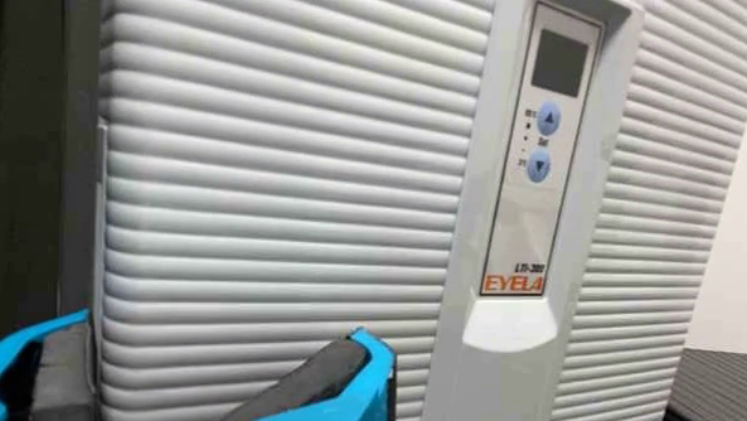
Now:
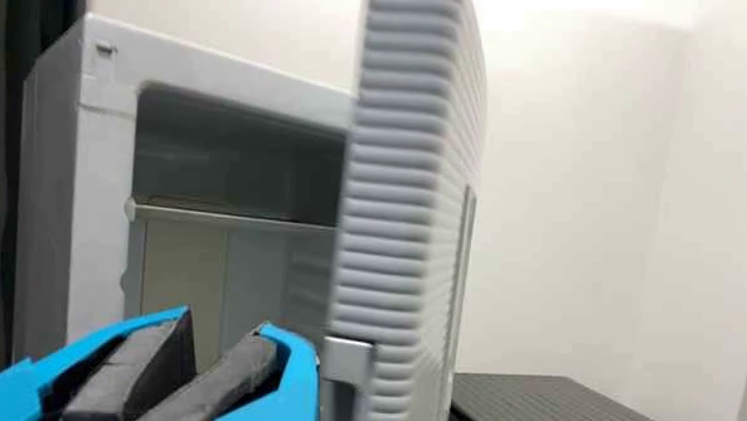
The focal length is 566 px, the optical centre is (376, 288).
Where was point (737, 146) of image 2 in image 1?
out of view
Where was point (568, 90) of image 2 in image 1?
out of view
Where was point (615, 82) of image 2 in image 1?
out of view
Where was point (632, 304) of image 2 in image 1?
out of view
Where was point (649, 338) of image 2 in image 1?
out of view
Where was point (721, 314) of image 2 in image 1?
out of view
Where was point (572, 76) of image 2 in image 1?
out of view
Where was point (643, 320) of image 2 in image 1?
out of view
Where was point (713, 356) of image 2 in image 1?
out of view
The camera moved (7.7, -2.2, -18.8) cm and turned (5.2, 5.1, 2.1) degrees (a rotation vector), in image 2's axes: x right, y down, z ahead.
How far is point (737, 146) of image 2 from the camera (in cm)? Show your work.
Match in image 1: out of view, so can't triangulate
Depth by eye ≈ 108.0 cm
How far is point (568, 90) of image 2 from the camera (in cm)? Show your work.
Match in image 1: out of view, so can't triangulate
Depth by eye ≈ 112.4 cm
